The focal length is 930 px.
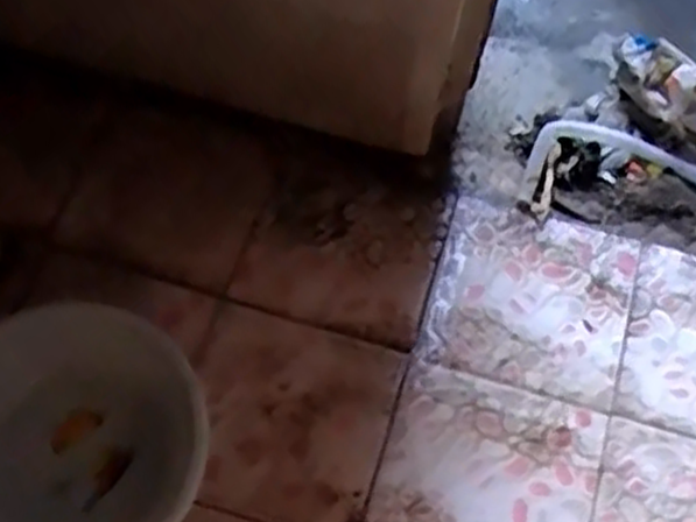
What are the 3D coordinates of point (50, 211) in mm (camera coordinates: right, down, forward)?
(-487, -81, 1521)

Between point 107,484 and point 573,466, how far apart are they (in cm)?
64.6

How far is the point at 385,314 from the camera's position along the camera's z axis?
4.657ft

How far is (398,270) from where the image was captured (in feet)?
4.687

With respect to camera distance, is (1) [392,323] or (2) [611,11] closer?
(1) [392,323]

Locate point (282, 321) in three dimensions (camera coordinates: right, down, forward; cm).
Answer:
(-9.7, 8.9, 138.1)

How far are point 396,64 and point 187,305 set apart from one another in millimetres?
475

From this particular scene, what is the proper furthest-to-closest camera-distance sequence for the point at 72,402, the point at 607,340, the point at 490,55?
the point at 490,55 > the point at 607,340 > the point at 72,402

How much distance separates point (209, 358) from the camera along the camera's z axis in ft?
4.482

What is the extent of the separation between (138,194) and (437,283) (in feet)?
1.675

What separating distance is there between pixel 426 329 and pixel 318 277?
0.183 m

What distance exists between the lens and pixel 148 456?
1.237 metres

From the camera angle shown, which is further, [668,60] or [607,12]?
[607,12]

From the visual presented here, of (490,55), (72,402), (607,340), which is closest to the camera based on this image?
(72,402)

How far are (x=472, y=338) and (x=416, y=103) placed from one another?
0.360 m

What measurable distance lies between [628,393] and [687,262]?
0.778 feet

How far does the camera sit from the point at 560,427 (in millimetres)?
1324

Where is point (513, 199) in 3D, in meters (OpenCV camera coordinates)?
(0.264, -0.098, 1.499)

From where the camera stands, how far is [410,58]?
132.4cm

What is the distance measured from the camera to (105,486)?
1293 mm

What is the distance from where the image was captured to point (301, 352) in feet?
4.459

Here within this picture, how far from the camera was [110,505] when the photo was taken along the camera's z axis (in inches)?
47.93

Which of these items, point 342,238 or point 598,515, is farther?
point 342,238
